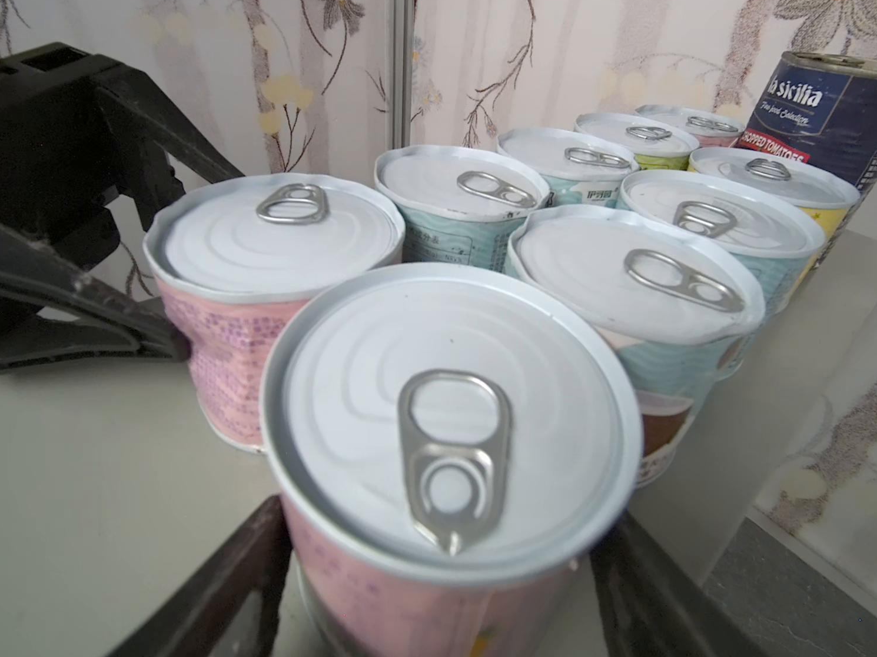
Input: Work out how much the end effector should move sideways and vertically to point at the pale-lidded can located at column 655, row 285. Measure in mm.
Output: 64 mm to the right, 37 mm up
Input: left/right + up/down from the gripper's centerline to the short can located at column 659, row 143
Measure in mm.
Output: 139 mm to the right, 54 mm up
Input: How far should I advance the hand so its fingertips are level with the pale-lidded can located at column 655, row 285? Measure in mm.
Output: approximately 41 mm
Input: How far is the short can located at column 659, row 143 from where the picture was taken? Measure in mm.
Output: approximately 245 mm
